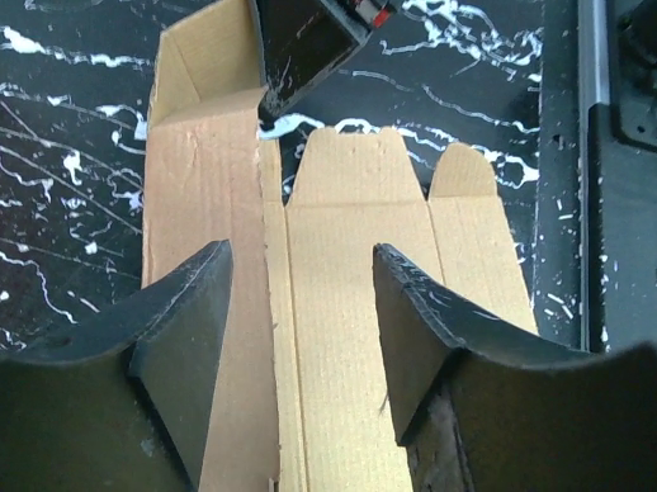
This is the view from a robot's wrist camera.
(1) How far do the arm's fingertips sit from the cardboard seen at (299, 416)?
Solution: 14.0 centimetres
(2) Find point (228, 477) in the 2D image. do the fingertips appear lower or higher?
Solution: higher
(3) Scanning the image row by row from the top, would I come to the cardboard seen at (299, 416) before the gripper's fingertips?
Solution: no
